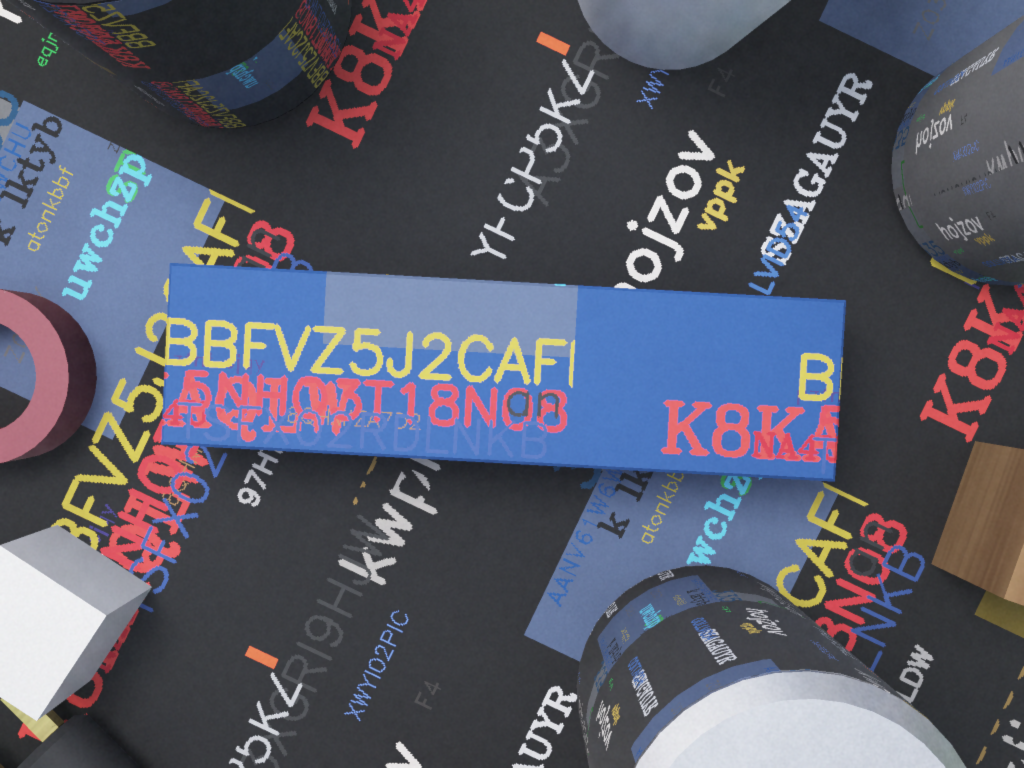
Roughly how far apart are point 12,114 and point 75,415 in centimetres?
9.2

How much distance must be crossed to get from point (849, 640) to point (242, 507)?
0.19 metres

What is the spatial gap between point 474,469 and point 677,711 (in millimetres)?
119

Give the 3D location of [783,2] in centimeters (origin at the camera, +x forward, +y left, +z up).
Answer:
(23.2, -6.3, 8.9)

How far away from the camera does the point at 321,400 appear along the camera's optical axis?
0.851 feet

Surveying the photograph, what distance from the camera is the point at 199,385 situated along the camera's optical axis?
0.851 ft

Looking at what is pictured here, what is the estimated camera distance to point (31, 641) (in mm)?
266

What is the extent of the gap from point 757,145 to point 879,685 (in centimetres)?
16.4

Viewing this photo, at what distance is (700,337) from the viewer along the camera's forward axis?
0.850 feet

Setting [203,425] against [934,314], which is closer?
[203,425]

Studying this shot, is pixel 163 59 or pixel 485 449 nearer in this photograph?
pixel 163 59

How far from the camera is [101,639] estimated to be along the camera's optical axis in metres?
0.28

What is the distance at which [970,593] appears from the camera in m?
0.30

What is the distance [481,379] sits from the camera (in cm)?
25.9

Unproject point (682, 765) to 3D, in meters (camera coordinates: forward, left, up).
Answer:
(0.190, -0.032, -0.073)

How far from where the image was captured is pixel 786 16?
29.6 cm

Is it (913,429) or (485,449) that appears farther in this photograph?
(913,429)
